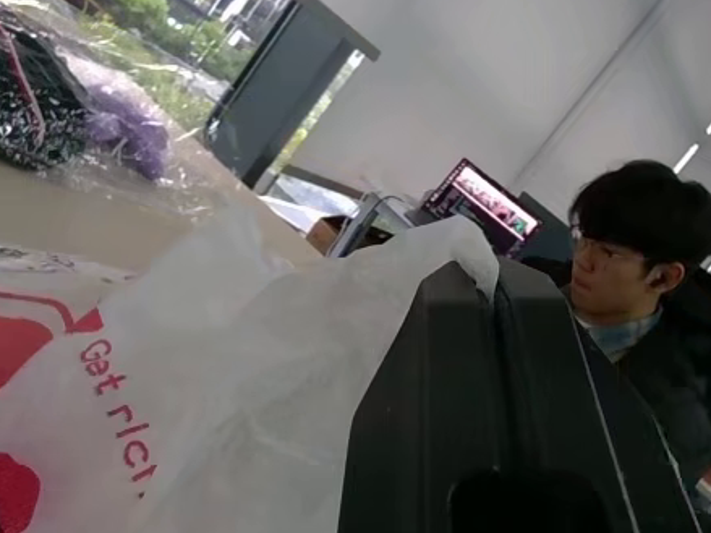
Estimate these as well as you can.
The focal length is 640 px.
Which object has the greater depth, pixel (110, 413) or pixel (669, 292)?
Pixel (669, 292), I'd say.
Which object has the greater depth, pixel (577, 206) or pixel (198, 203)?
Pixel (577, 206), I'd say.
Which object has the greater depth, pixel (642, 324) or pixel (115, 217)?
Pixel (642, 324), I'd say.
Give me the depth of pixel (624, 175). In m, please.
Maybe 0.982 m.
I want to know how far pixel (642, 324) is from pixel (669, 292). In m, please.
roughly 0.070 m
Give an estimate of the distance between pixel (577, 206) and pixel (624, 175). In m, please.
That's roughly 0.087 m.
